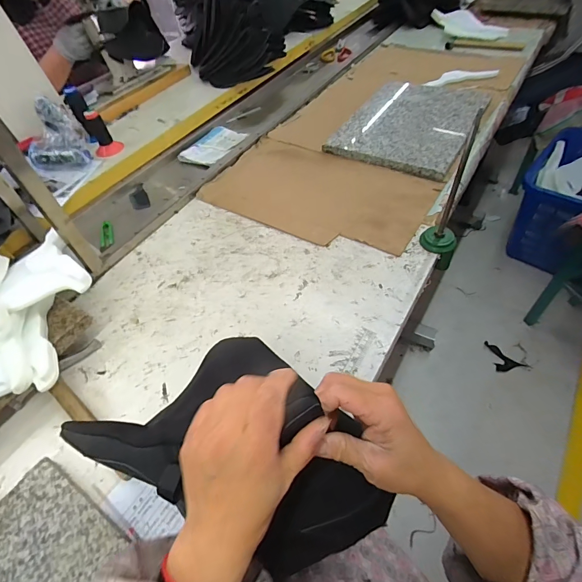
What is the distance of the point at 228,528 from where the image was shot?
0.23m

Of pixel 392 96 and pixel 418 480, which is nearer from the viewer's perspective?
pixel 418 480

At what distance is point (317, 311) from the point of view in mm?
585

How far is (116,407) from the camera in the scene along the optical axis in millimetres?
513

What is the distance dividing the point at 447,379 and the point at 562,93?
1.17 meters

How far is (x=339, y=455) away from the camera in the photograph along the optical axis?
271mm

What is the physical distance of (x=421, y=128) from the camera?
2.799ft

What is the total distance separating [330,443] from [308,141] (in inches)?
31.08

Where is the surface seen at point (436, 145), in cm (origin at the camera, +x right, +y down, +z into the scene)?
(32.7, -32.8, 80.3)

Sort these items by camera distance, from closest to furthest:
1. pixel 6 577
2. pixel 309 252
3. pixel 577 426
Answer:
pixel 6 577, pixel 309 252, pixel 577 426

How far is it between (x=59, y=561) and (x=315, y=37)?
149.0 cm

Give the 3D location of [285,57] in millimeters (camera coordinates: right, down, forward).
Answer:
(-18, -742, 1133)

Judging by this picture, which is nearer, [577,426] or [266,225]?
[266,225]

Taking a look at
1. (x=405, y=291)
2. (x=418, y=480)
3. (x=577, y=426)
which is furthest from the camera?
(x=577, y=426)

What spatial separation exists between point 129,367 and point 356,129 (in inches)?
28.91

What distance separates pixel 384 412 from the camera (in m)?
0.26

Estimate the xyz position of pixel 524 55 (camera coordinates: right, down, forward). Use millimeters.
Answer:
(717, -723, 1097)

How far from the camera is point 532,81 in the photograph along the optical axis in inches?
54.07

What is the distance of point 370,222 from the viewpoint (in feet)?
2.30

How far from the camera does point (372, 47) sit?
124.9 centimetres

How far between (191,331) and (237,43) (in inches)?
35.63

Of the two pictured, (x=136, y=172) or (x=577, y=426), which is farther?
(x=577, y=426)

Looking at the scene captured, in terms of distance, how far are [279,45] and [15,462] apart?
3.853ft
